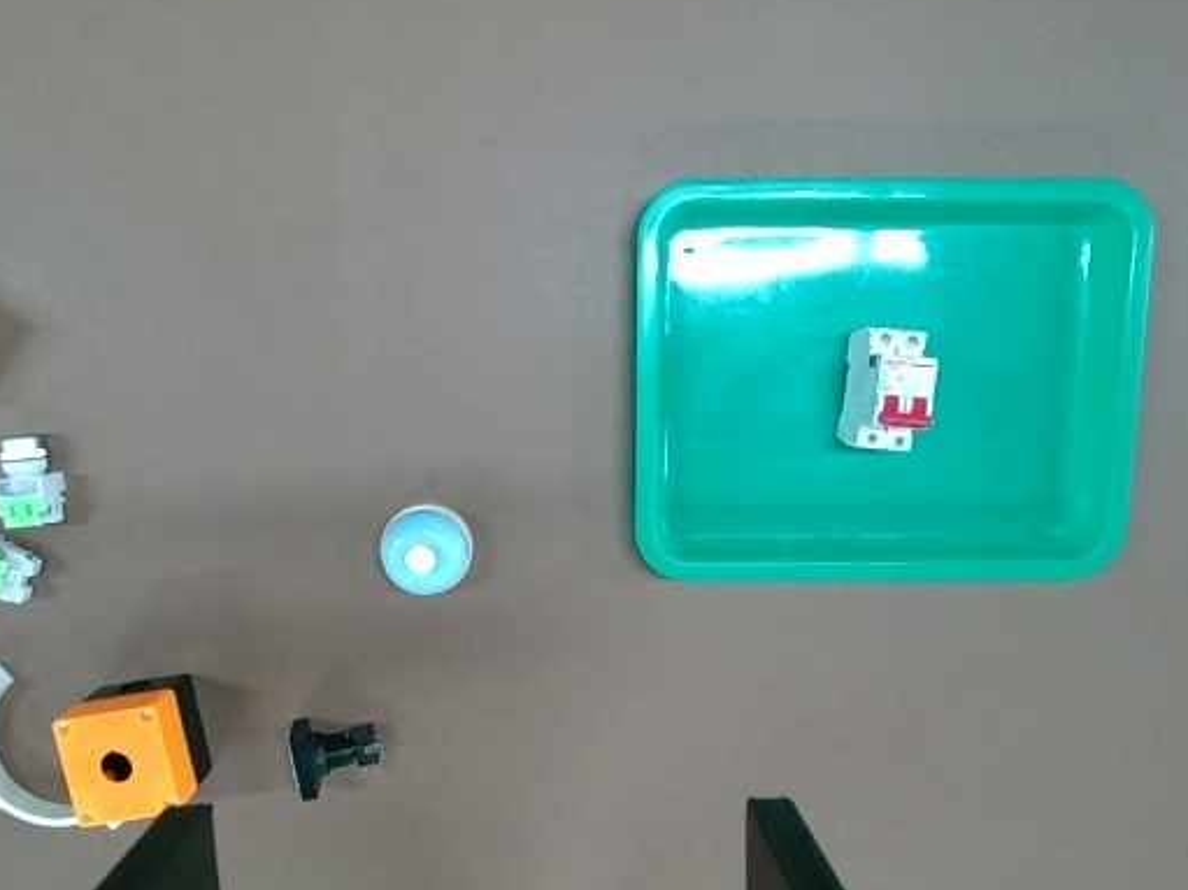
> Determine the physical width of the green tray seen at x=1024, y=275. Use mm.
332 mm.
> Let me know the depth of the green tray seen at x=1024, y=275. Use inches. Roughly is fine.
24 in.
